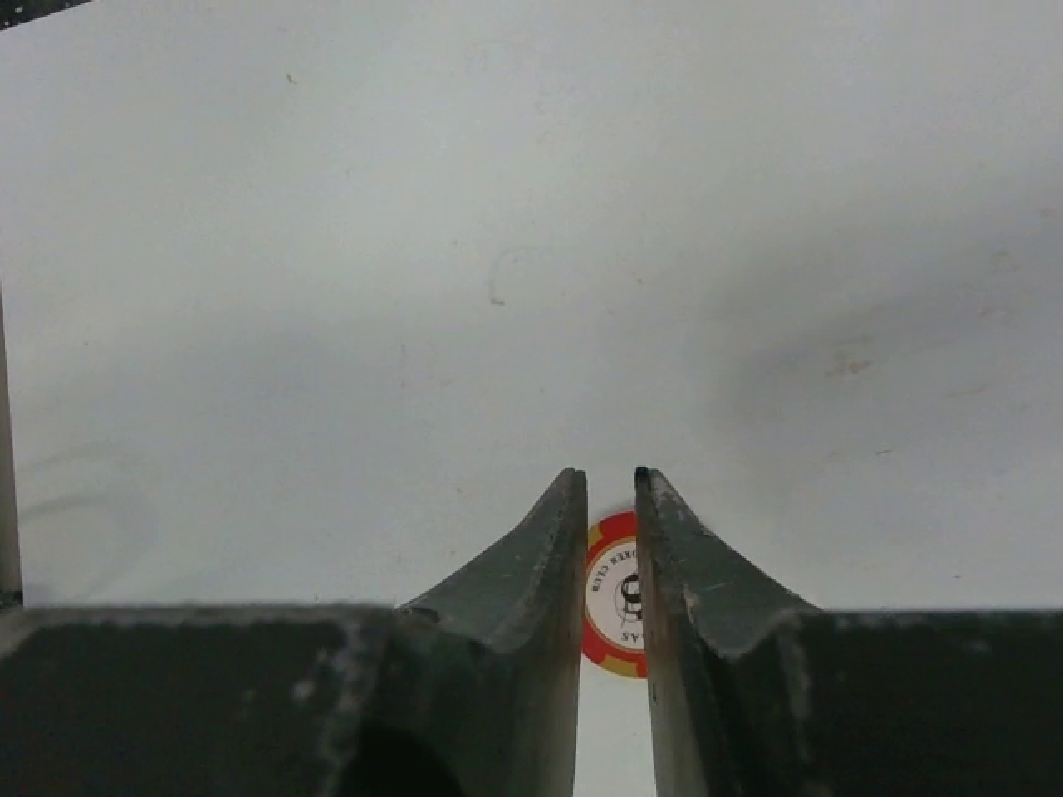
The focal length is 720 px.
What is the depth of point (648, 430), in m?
0.181
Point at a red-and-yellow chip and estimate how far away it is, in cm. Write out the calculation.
Location: (613, 606)
Edge pixels: (606, 518), (614, 672)
Apparent span = √((614 - 606)² + (672 - 518)²) = 154 px
True span ≈ 3.7 cm
Distance = focal length · true span / apparent span = 720 · 3.7 / 154 = 17.3 cm
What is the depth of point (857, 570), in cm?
16.9
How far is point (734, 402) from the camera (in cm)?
17.9
